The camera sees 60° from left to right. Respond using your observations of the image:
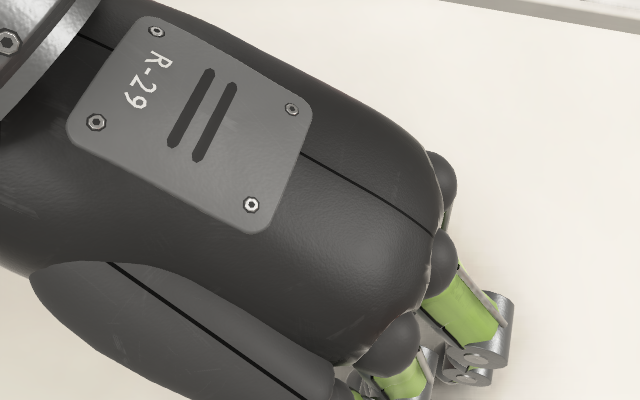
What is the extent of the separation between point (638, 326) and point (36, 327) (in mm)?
227

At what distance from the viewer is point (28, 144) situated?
9.3 cm

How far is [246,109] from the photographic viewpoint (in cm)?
11.1

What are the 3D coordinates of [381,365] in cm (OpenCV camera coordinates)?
(1.3, 3.5, 11.9)

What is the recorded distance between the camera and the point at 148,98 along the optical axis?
10.1cm

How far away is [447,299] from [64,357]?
0.486 ft

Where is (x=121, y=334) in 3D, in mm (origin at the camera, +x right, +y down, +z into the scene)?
(-36, 24, 101)

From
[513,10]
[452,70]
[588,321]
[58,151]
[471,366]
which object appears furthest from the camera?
[513,10]

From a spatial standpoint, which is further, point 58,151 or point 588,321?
point 588,321

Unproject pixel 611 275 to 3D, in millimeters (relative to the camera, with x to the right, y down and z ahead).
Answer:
(114, 30, 219)

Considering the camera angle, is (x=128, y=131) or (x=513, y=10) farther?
(x=513, y=10)

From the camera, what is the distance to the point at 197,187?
10.1cm

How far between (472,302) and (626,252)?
0.115 m

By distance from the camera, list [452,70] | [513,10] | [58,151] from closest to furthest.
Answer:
[58,151], [452,70], [513,10]

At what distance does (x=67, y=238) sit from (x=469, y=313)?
99 mm

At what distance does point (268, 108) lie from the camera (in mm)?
114

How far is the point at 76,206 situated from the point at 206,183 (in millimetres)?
22

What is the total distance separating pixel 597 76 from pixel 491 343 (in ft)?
0.596

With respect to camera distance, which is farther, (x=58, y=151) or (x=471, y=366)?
(x=471, y=366)

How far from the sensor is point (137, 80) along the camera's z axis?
10.1 cm

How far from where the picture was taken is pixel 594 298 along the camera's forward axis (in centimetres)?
21.4

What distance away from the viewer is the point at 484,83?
0.898 ft

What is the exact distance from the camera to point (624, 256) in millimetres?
223
